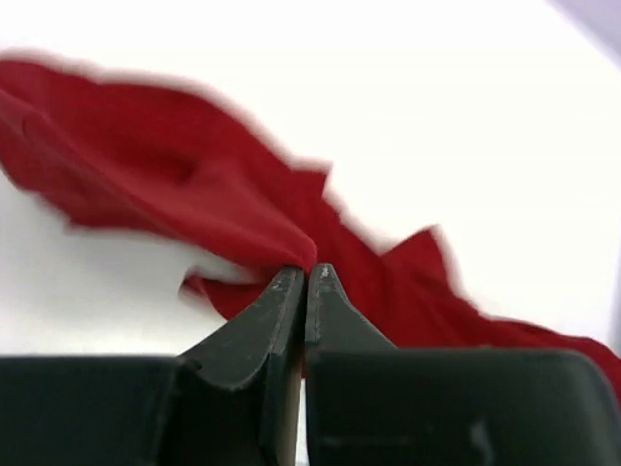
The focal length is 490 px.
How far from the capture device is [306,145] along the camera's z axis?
53.9 centimetres

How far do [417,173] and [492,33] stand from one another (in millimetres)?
269

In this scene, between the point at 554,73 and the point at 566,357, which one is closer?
the point at 566,357

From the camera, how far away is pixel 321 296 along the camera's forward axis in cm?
11.2

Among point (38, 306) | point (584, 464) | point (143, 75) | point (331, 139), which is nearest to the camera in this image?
point (584, 464)

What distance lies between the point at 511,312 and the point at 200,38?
0.53 meters

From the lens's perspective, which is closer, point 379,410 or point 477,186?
point 379,410

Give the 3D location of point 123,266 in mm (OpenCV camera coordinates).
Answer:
(-170, 30, 444)

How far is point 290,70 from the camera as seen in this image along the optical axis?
0.54m

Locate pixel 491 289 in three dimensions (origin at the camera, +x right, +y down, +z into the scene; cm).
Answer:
(24.7, 7.6, 65.7)

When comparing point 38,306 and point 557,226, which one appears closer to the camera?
point 38,306

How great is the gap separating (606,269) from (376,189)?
48.2 centimetres

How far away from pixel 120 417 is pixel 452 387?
0.073ft

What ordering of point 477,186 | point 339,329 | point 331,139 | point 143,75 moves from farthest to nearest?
point 477,186 > point 331,139 > point 143,75 > point 339,329

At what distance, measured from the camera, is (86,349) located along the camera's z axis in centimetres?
42.6

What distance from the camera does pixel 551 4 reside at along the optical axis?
715 mm

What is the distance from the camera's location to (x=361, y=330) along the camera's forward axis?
0.09 m

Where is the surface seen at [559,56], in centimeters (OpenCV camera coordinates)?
(40.7, -28.9, 76.9)

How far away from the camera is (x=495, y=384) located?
0.03 metres

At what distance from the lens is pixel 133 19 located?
1.508 ft

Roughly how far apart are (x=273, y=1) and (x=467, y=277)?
16.40 inches

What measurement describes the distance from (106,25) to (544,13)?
0.64 m

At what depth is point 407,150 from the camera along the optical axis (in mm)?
605
